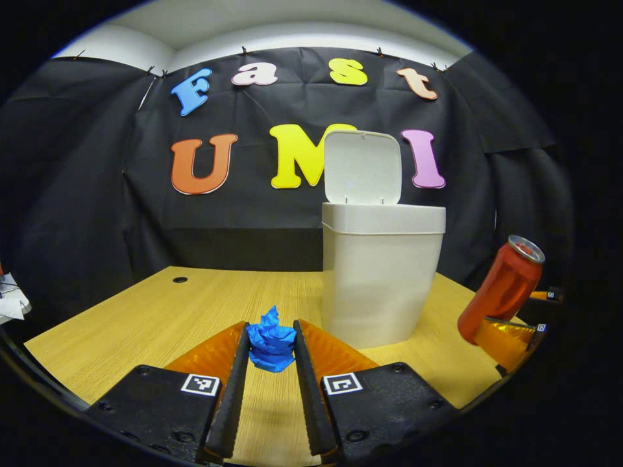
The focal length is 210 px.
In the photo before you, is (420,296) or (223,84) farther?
(223,84)

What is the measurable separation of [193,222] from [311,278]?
19.30 inches

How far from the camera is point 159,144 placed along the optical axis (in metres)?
0.629

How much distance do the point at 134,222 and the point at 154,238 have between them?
0.125 meters

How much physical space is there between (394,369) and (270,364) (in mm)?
81

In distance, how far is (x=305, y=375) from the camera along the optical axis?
7.5 centimetres

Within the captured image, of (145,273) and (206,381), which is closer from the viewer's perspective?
(206,381)

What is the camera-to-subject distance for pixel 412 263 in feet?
0.929

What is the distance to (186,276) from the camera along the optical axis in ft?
1.922

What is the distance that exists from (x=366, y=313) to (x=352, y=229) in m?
0.153

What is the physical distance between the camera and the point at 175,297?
1.421ft

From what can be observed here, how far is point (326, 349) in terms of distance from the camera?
10.0 cm

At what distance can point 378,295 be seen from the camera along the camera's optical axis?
0.953 feet

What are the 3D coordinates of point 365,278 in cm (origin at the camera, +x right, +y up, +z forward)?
(7.8, -7.2, 28.4)

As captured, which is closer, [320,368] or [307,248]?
[320,368]

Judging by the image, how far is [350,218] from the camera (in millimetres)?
267

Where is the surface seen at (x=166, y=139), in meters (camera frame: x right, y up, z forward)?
(-0.589, 0.466, 0.635)

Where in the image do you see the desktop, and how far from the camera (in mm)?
(140,324), 281 mm
